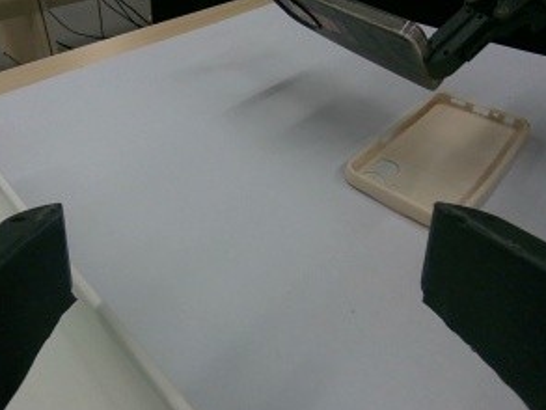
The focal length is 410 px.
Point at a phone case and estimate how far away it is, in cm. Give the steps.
Position in the image: (440, 159)
Edges: (395, 126), (494, 186)
Size in pixels = √((494 - 395)² + (186 - 126)²) = 116 px
True size ≈ 8.6 cm
Depth = focal length × true size / size in pixels = 410 × 8.6 / 116 = 30.4 cm
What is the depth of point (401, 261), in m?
0.239
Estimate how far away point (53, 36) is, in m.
1.650
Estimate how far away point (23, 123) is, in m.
0.343
